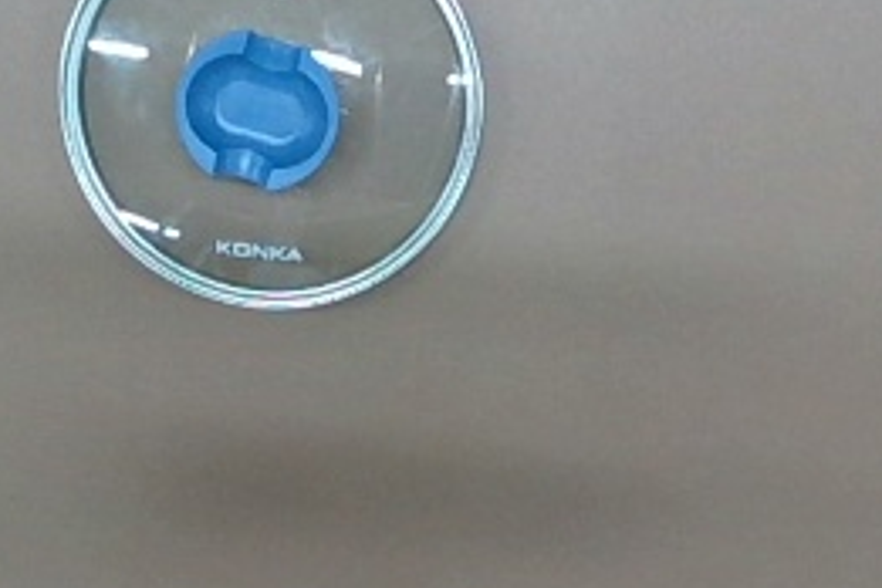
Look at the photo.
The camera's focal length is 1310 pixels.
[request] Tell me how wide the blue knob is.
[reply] about 6.1 centimeters
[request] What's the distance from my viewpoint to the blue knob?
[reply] about 48.4 centimeters
